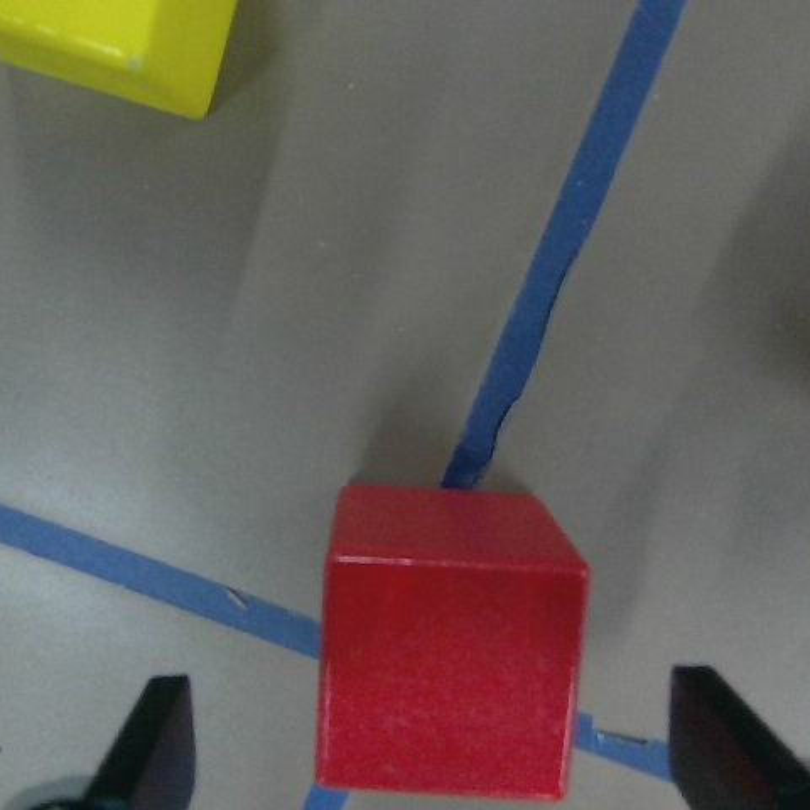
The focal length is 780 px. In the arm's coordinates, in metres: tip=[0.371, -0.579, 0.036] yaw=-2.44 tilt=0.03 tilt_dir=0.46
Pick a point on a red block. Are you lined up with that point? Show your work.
Red block: pixel (456, 594)
Where the gripper would land: (425, 687)
Gap right in the image ≈ 0.005 m
Gap up in the image ≈ 0.023 m
Image right, in the arm's axes = (cos(yaw), sin(yaw)) = (cos(-2.44), sin(-2.44)) = (-0.764, -0.645)
Image up, in the arm's axes = (-sin(yaw), cos(yaw)) = (0.645, -0.764)
Move = gap right × image right + gap up × image up = 0.005 × (-0.764, -0.645) + 0.023 × (0.645, -0.764) = (0.011, -0.021) m
Target = tip + move = (0.371, -0.579) + (0.011, -0.021) = (0.382, -0.600) m
Length of the move = √(0.011² + (-0.021)²) = 0.024 m
Lined up (within 0.02 m)? 0.024 ≥ 0.02, so no
